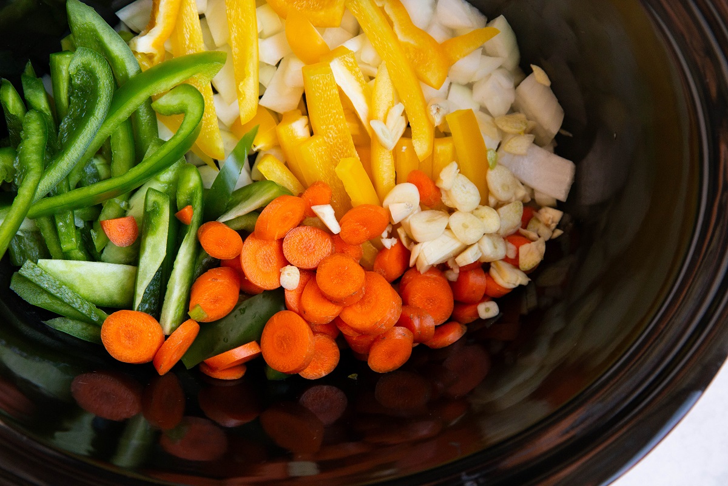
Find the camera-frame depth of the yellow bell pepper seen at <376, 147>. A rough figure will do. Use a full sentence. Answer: The depth of the yellow bell pepper seen at <376, 147> is 243 mm.
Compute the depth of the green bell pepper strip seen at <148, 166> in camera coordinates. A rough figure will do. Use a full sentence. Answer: In camera coordinates, the green bell pepper strip seen at <148, 166> has a depth of 224 mm.
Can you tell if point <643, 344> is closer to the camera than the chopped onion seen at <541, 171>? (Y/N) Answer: Y
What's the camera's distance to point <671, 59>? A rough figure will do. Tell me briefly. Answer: The camera is separated from point <671, 59> by 210 mm.
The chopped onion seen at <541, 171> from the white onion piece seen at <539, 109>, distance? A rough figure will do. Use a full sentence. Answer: The chopped onion seen at <541, 171> and the white onion piece seen at <539, 109> are 23 mm apart.
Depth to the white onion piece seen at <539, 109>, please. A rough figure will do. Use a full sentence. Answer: The scene depth at the white onion piece seen at <539, 109> is 255 mm.
